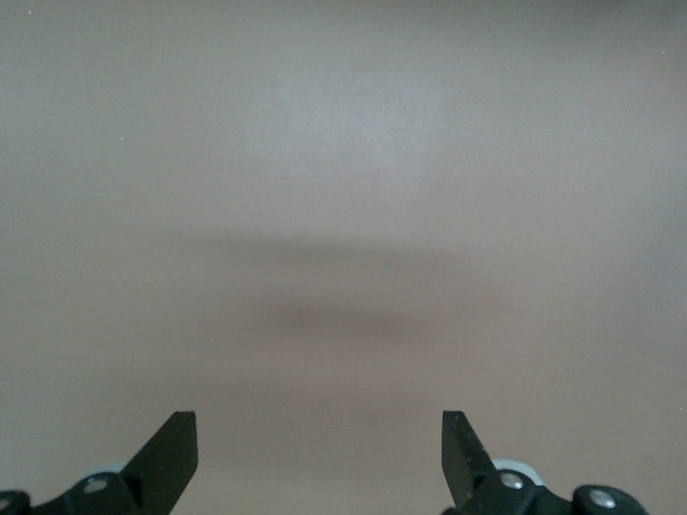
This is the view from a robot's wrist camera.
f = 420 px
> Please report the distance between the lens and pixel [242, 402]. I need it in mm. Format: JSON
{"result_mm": 592}
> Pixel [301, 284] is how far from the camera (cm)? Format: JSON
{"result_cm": 55.8}
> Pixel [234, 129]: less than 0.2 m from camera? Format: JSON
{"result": false}
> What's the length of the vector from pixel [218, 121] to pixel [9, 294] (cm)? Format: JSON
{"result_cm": 37.6}
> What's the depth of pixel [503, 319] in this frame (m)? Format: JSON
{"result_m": 0.564}
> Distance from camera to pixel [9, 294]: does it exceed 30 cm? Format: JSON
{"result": true}
